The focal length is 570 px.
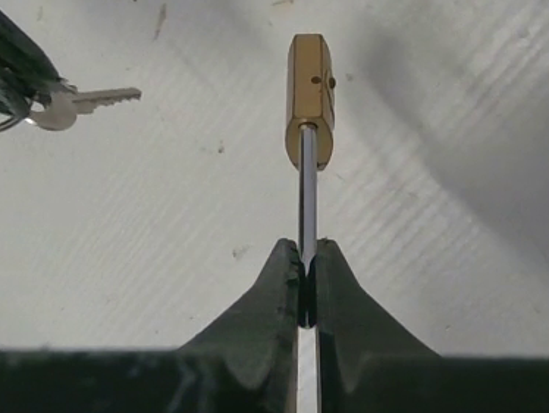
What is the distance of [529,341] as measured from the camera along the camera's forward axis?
0.590 ft

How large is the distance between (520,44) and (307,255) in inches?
3.61

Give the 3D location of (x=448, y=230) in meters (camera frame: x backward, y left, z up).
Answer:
(-0.185, -0.057, -0.008)

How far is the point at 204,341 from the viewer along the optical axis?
83 mm

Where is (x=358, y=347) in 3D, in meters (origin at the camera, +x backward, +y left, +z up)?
(-0.079, -0.012, -0.019)

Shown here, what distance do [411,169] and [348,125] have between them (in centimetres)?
2.7

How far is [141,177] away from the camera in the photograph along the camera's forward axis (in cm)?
25.5

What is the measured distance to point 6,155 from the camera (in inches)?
11.97

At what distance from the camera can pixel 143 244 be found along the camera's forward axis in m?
0.265

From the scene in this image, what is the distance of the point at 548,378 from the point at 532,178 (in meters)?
0.149

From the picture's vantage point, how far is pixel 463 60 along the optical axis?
0.170 meters

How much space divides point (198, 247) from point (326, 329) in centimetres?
16.5

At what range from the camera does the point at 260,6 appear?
203 millimetres

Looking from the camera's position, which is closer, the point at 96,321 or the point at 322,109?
the point at 322,109

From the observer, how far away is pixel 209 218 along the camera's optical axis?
0.788ft

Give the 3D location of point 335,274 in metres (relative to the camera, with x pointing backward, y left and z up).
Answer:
(-0.114, -0.012, -0.013)

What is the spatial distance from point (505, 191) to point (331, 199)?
0.202ft

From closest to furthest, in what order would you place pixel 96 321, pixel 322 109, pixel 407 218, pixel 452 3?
pixel 322 109 < pixel 452 3 < pixel 407 218 < pixel 96 321

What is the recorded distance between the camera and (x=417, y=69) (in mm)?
178

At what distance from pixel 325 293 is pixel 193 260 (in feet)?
0.505

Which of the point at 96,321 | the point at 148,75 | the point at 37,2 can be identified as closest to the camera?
the point at 148,75

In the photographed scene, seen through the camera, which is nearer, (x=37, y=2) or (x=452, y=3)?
(x=452, y=3)

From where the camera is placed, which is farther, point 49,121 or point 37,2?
point 37,2
